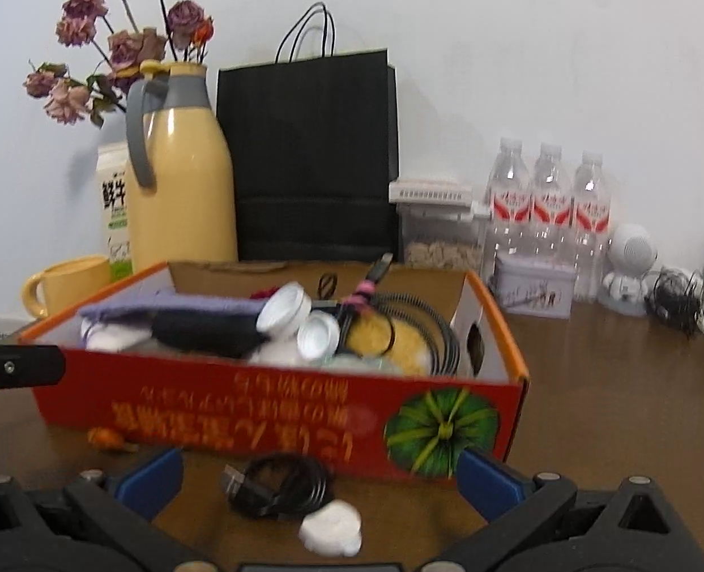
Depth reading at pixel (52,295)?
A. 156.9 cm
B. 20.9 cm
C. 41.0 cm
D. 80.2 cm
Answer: C
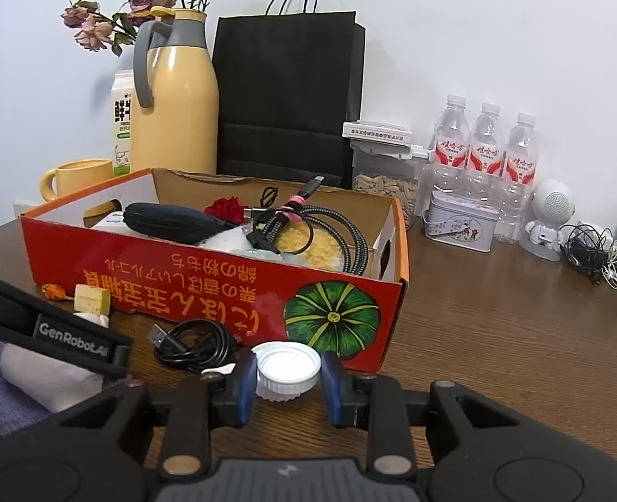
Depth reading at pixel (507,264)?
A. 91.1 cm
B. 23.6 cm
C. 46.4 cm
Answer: C
